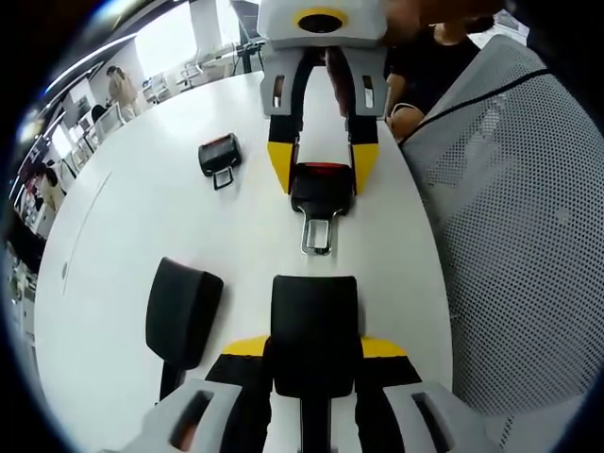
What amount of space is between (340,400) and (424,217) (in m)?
0.172

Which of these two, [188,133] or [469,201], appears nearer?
[469,201]

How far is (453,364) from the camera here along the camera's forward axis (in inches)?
4.48

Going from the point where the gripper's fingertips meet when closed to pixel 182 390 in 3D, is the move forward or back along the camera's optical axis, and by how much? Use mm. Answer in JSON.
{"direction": "back", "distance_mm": 71}

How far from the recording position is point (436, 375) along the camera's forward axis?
10.5 cm

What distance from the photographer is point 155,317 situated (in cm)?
10.4

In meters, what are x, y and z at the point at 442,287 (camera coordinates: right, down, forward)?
(0.110, 0.039, 0.139)

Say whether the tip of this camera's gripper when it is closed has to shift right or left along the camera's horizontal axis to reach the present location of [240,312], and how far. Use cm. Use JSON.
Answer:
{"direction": "left", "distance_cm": 5.6}

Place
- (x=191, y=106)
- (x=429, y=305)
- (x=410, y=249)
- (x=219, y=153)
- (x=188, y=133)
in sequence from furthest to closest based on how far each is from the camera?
(x=191, y=106) → (x=188, y=133) → (x=219, y=153) → (x=410, y=249) → (x=429, y=305)

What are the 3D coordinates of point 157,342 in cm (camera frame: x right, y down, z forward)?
(-11.0, 7.3, 9.8)

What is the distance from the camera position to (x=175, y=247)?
0.522 feet

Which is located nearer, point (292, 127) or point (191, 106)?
point (292, 127)

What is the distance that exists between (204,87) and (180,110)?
0.194 metres

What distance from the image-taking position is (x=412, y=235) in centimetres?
16.2

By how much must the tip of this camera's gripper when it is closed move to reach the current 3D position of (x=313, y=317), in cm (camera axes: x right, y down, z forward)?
(-0.2, -1.8, -1.7)

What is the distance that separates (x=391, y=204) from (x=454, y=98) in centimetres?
14.5

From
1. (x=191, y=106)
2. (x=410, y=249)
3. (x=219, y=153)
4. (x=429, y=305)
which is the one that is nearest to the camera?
(x=429, y=305)

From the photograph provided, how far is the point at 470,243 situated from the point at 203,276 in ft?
0.696

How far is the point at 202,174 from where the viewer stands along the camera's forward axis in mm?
204

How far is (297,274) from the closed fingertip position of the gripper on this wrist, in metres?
0.048

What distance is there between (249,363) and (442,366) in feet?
0.463

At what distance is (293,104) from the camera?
0.134m

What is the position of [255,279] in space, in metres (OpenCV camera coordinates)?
(-0.042, 0.030, 0.146)

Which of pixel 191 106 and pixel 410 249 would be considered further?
pixel 191 106

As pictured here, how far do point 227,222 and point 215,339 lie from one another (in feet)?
0.333

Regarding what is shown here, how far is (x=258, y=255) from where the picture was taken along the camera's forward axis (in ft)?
0.509

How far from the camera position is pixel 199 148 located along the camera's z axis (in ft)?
0.630
